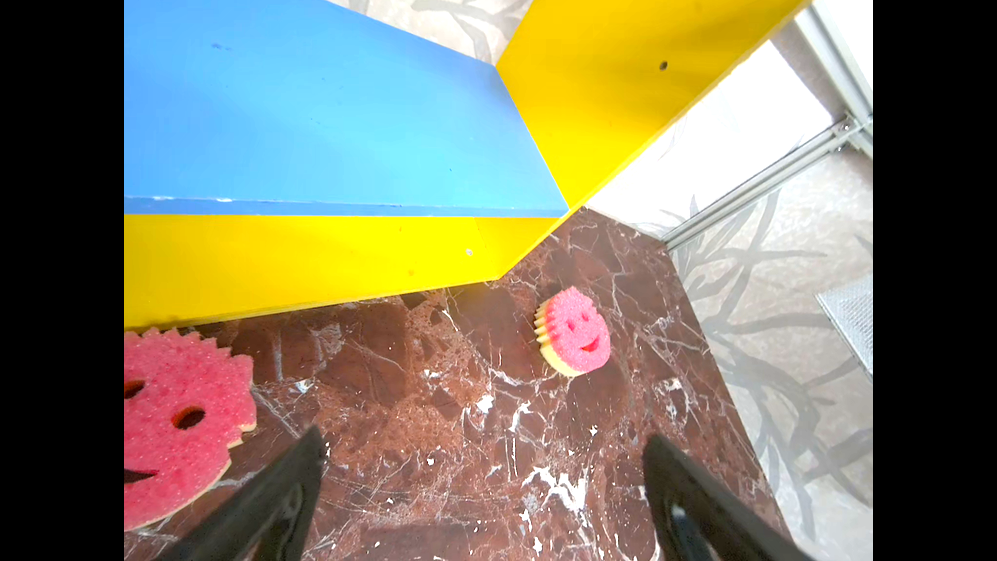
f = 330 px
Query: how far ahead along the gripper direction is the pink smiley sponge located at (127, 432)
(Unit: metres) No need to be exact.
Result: 0.06 m
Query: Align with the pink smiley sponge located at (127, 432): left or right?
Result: left
